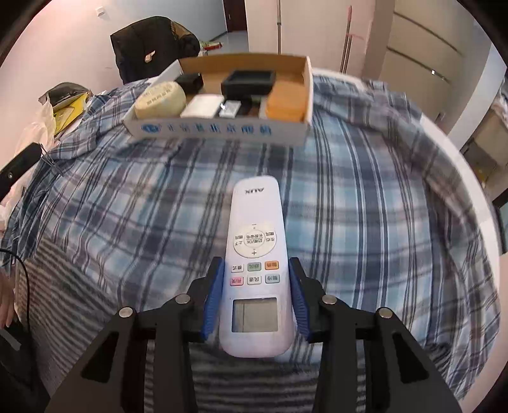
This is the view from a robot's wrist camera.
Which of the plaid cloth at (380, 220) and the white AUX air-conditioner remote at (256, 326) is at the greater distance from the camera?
The plaid cloth.
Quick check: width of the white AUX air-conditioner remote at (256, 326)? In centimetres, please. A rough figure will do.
4 centimetres.
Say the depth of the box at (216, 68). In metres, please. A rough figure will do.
0.28 metres.
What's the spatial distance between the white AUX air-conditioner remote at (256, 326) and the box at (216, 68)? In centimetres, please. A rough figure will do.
38 centimetres.
